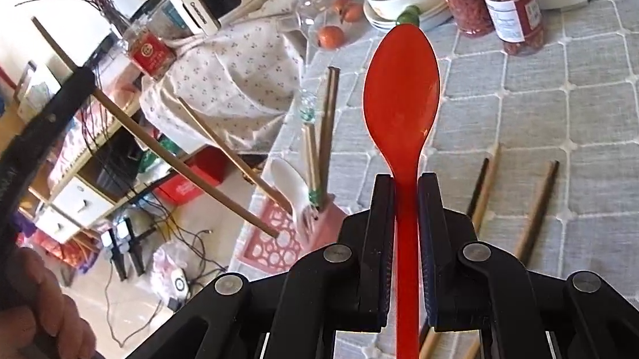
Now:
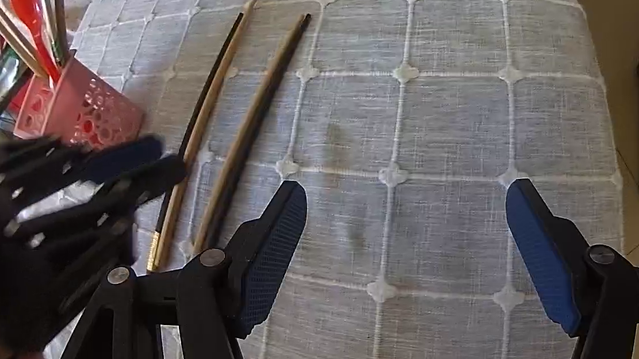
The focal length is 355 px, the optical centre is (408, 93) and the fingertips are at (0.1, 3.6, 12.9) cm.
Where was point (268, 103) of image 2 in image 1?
[532, 244]
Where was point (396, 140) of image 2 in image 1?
out of view
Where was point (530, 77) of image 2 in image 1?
out of view
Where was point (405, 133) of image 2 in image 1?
out of view
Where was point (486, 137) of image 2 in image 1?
out of view
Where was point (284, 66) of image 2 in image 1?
[543, 210]
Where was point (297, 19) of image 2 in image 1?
[547, 166]
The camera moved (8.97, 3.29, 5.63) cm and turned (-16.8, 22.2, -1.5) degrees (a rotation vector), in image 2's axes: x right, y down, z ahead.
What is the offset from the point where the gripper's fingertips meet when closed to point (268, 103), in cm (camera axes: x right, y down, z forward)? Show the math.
In image 1: (532, 244)
Lens distortion: too large to triangulate
Estimated depth ≈ 24.2 cm
Right of the camera ≈ -10.1 cm
Down from the camera ≈ 0.7 cm
Offset = (right, down, depth) − fingertips = (-10.1, 0.7, 24.2) − (0.1, 3.6, 12.9) = (-10.2, -2.9, 11.3) cm
Is that point where the fingertips would close? no
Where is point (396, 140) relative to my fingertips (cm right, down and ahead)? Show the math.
In image 1: out of view, so can't triangulate
Estimated depth ≈ 21.9 cm
Right of the camera = (x − centre x) × depth ÷ focal length = (396 − 408) × 21.9 ÷ 355 = -0.7 cm
Down from the camera = (y − centre y) × depth ÷ focal length = (140 − 93) × 21.9 ÷ 355 = 2.9 cm
Offset = (right, down, depth) − fingertips = (-0.7, 2.9, 21.9) − (0.1, 3.6, 12.9) = (-0.8, -0.7, 9.0) cm
Is that point where the fingertips would close? no
